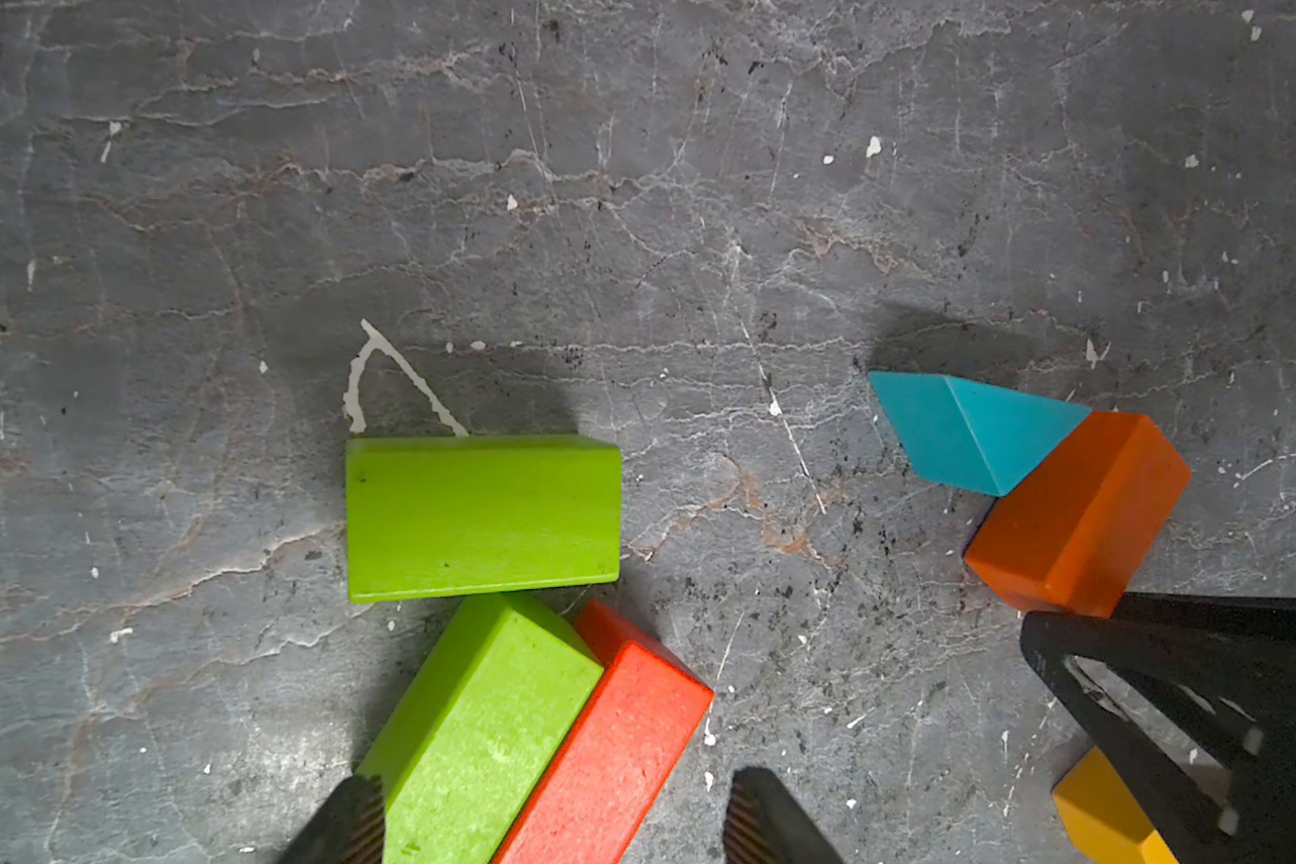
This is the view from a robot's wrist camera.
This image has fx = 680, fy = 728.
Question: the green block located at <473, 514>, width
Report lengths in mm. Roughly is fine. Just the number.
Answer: 31

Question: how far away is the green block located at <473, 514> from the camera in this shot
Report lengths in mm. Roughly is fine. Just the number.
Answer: 144

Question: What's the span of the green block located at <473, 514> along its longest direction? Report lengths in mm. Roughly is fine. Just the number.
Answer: 59

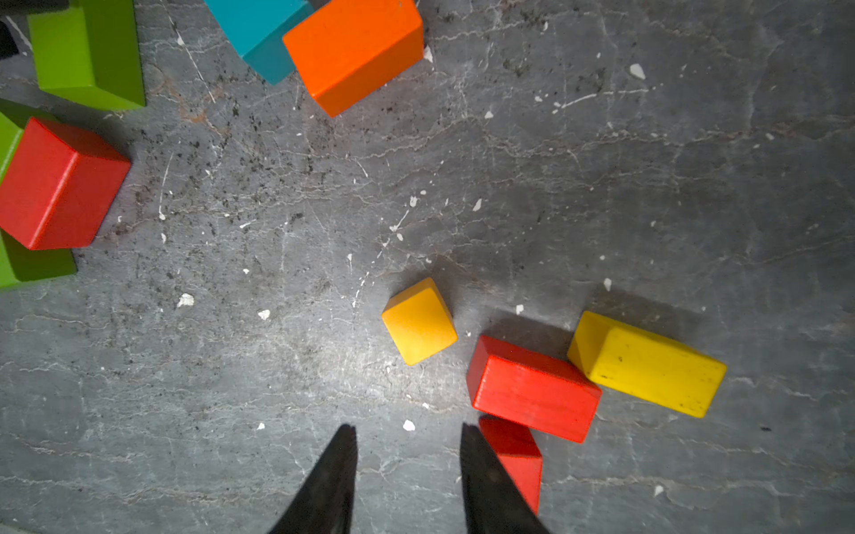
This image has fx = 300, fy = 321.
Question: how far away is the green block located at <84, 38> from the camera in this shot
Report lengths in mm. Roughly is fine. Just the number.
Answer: 141

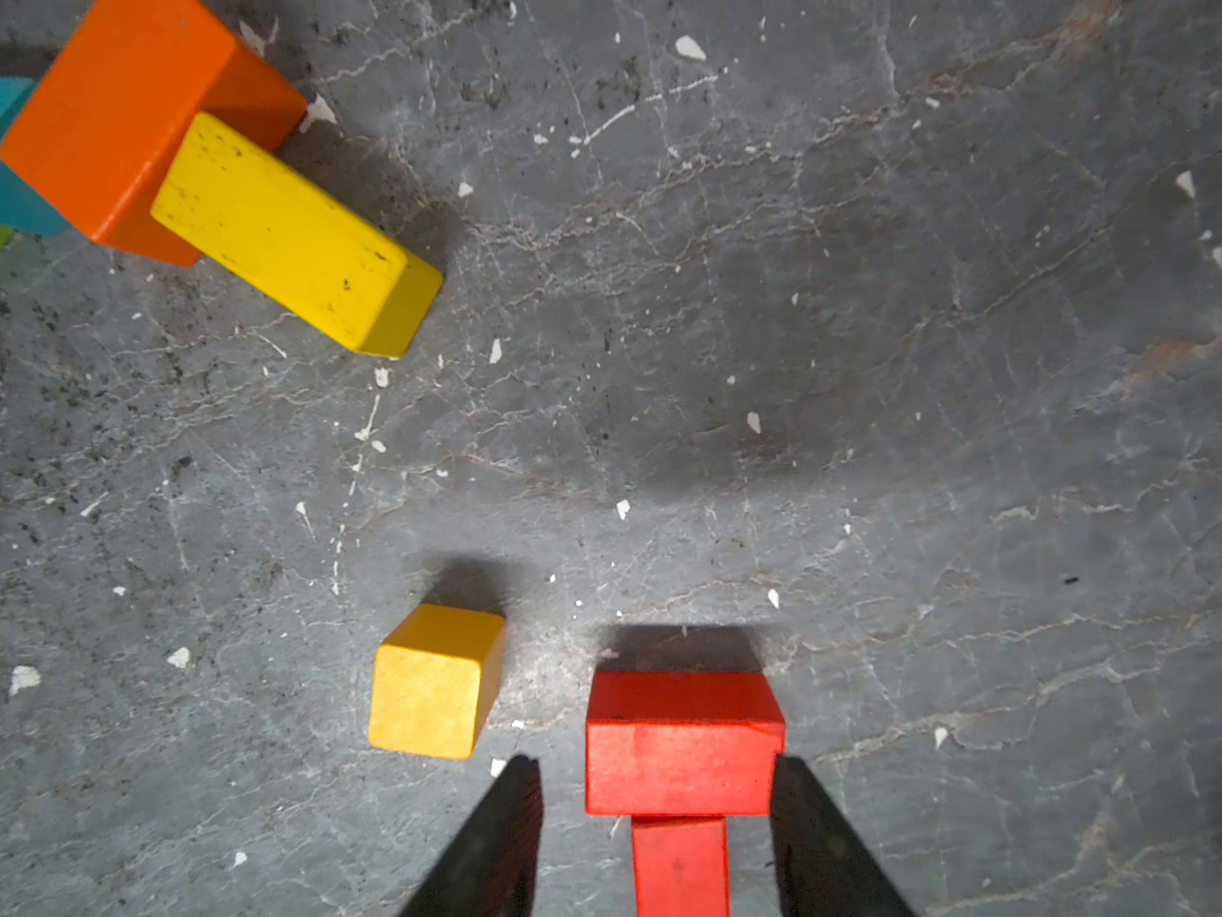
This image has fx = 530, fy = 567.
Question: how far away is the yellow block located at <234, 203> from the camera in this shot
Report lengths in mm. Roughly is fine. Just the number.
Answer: 132

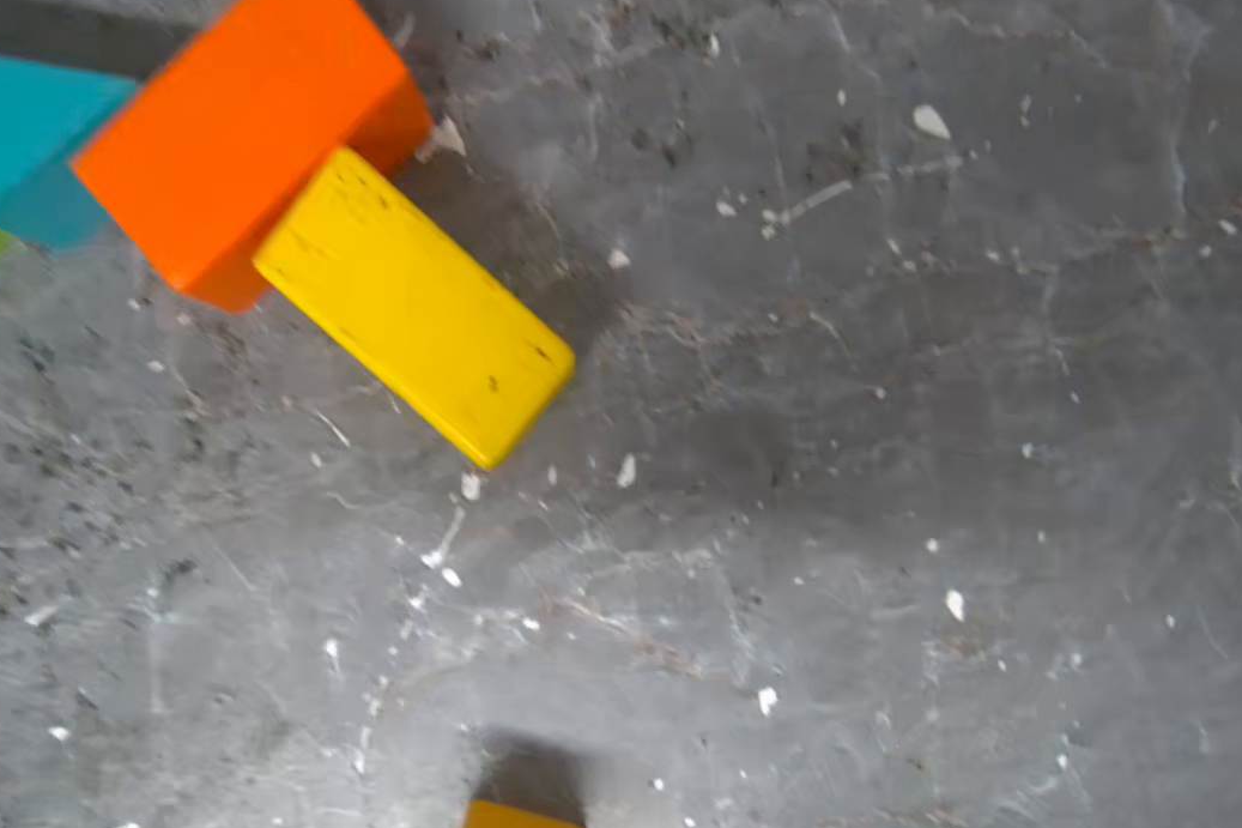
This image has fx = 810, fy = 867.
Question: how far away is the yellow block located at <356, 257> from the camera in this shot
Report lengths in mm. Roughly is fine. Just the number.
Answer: 154

